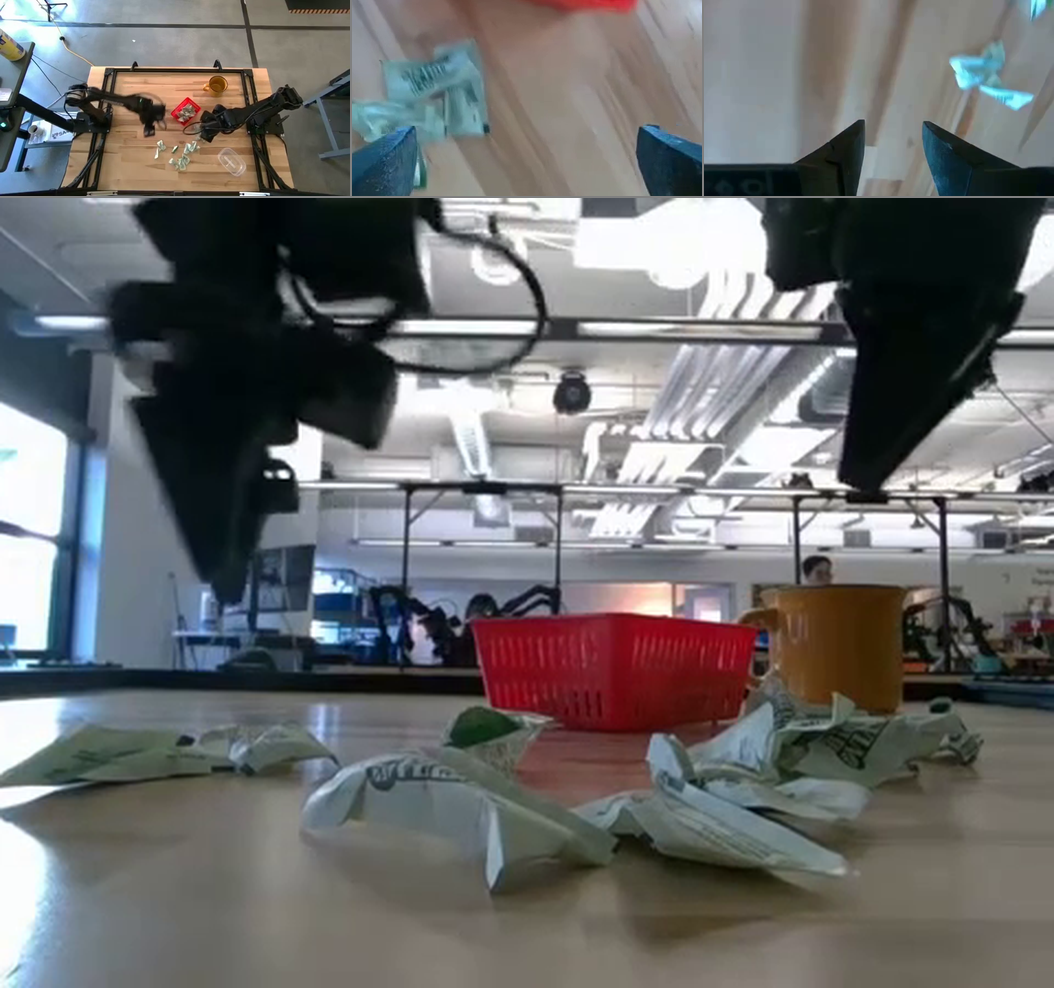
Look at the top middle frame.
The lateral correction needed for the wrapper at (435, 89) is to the left.
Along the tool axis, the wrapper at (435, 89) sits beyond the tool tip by 10.7 cm.
